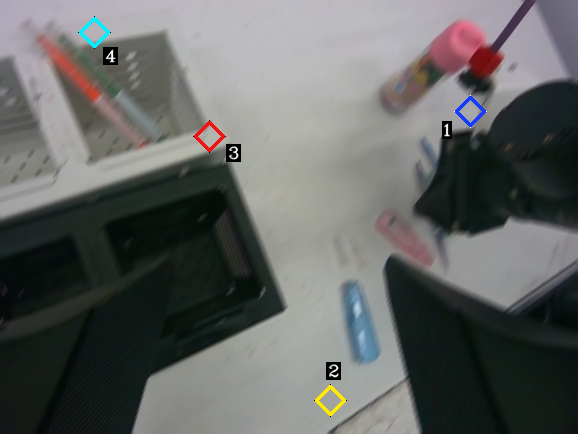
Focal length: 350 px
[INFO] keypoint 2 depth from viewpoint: 36 cm
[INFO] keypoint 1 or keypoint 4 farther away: keypoint 1
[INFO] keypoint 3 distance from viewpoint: 24 cm
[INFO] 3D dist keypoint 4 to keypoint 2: 38 cm
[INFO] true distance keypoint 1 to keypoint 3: 42 cm
